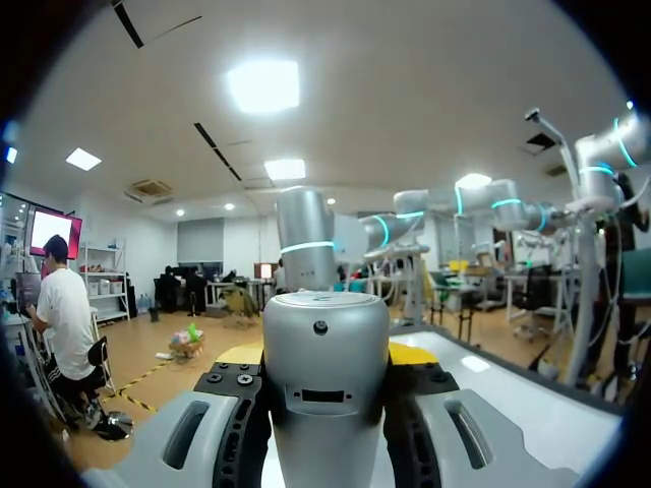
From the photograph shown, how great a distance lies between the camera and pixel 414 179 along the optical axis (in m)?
3.738

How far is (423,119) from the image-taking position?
6.524 ft

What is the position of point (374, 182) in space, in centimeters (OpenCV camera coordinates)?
(84.2, -132.4, 392.2)

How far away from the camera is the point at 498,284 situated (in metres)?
3.660

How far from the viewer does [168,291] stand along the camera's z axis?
4149 millimetres

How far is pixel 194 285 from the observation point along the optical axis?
438.9cm

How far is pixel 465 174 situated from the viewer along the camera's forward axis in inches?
131.09

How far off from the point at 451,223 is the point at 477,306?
6.774 feet

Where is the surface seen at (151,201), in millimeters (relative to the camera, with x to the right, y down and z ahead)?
(-3973, -1104, 3442)

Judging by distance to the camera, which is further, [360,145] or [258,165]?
[258,165]

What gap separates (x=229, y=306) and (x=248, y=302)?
1.475ft

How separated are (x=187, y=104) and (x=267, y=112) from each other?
0.868 metres

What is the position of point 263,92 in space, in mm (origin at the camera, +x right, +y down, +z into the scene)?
(-597, -1429, 1471)

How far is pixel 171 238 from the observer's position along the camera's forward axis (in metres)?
4.716

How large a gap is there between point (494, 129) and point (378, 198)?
3.069 meters

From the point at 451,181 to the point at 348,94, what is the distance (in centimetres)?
305.7

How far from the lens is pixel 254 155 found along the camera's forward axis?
2683mm

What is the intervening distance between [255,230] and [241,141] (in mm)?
2955

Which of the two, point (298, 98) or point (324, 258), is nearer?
point (324, 258)

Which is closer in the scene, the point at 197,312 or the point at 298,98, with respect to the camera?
the point at 298,98

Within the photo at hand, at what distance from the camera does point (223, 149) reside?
7.867 feet

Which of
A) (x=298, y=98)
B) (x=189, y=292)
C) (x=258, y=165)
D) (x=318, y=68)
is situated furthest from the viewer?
(x=189, y=292)

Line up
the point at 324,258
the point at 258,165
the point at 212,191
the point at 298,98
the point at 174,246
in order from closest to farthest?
the point at 324,258 → the point at 298,98 → the point at 258,165 → the point at 212,191 → the point at 174,246
